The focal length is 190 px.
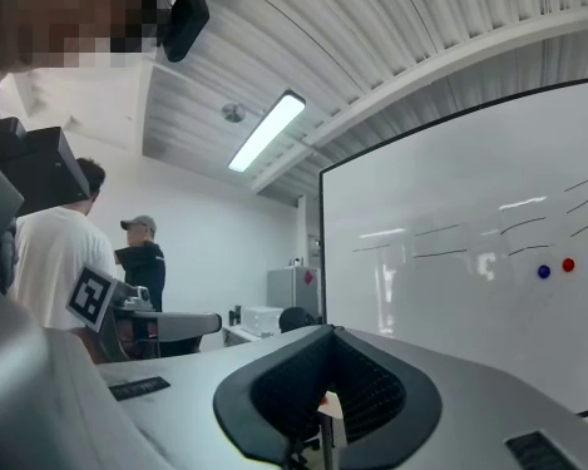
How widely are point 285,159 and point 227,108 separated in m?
1.144

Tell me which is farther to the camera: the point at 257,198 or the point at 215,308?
the point at 257,198

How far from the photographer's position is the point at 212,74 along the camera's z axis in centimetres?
143.1

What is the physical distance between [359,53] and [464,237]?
175.2 centimetres

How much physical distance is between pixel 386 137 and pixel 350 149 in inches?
20.71

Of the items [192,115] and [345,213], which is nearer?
[345,213]

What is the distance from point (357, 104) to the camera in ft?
5.198

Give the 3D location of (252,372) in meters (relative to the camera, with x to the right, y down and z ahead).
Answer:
(-0.019, 0.056, 0.070)

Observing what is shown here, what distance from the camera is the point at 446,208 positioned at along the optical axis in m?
0.396

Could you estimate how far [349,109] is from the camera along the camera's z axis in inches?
65.74

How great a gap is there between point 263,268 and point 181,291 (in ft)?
4.040

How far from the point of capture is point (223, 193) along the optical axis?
290.0 centimetres

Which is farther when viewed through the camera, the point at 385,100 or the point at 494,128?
the point at 385,100

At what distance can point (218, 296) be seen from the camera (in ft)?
8.454

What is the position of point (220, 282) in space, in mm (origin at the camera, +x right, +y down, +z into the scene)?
(-1041, 658, 2632)

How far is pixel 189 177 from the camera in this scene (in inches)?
103.74

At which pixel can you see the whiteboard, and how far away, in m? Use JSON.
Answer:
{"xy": [500, 271], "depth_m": 0.273}

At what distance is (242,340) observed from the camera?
7.291 ft
